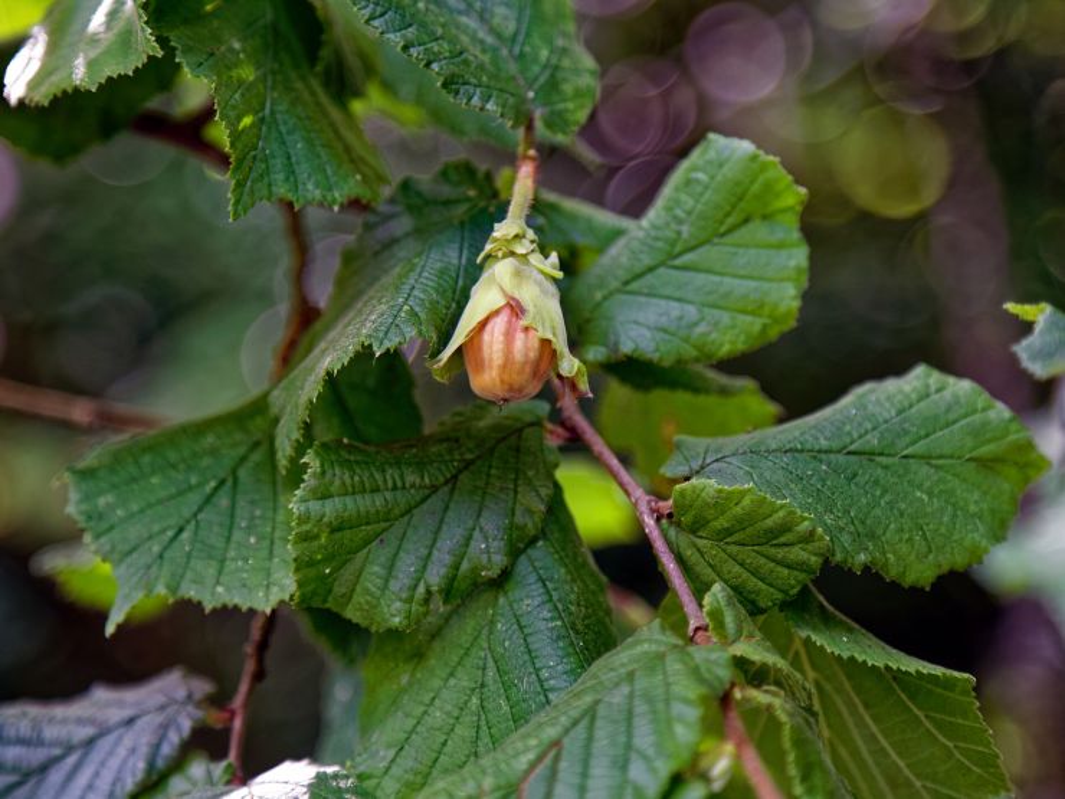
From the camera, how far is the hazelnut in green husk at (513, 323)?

11.0 in from the camera.

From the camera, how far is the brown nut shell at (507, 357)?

11.0 in from the camera.

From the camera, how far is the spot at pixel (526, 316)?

11.0 in from the camera.

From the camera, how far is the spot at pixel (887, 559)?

11.4 in from the camera.

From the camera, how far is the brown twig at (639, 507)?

11.4 in from the camera.

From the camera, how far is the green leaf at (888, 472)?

12.0 in from the camera.

